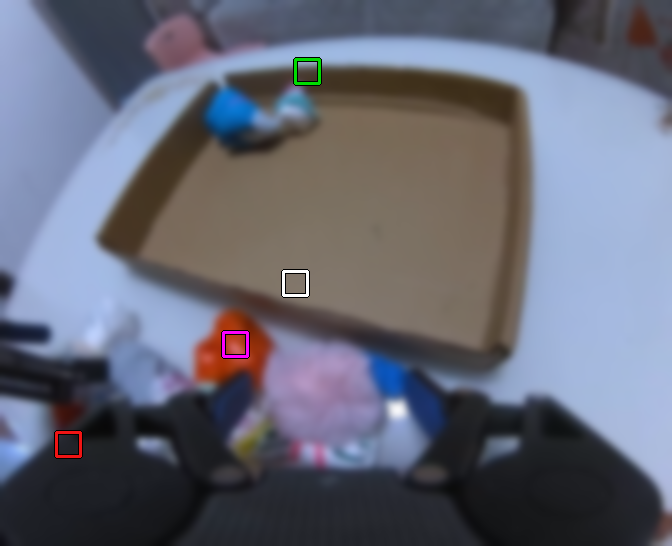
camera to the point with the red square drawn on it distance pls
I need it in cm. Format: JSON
{"value_cm": 4.8}
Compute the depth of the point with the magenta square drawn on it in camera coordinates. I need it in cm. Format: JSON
{"value_cm": 16.9}
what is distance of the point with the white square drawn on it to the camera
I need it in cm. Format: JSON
{"value_cm": 20.6}
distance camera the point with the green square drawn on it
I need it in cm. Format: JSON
{"value_cm": 25.3}
